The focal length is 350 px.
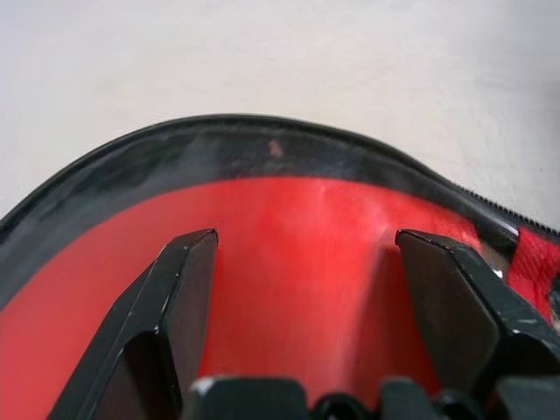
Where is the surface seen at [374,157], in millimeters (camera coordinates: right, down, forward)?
(34, -20, 124)

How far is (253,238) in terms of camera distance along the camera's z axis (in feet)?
0.366

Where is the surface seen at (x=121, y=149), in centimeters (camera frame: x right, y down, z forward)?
(-5.9, -2.4, 12.9)

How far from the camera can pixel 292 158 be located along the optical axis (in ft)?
0.417

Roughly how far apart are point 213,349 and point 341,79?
0.135m

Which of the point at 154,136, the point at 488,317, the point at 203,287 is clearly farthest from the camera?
the point at 154,136

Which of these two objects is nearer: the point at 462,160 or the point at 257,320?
the point at 257,320

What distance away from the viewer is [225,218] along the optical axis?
0.383 feet

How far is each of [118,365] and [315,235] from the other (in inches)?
2.74

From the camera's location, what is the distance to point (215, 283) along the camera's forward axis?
0.338 feet

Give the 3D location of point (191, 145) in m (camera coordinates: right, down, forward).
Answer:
(-0.034, -0.025, 0.132)

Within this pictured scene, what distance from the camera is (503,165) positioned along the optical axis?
132 mm

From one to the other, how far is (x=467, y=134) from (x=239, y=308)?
0.116 meters

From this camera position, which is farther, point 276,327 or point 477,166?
point 477,166

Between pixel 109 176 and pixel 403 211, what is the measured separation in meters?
0.105

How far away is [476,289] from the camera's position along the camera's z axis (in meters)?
0.065

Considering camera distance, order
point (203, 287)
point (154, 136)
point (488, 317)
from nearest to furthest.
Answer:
point (488, 317) < point (203, 287) < point (154, 136)

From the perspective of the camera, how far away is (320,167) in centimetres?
12.4

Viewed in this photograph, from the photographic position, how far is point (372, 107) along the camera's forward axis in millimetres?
156

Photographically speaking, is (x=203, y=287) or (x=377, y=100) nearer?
(x=203, y=287)

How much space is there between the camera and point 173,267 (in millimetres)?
72

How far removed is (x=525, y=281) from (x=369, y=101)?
9.8 cm
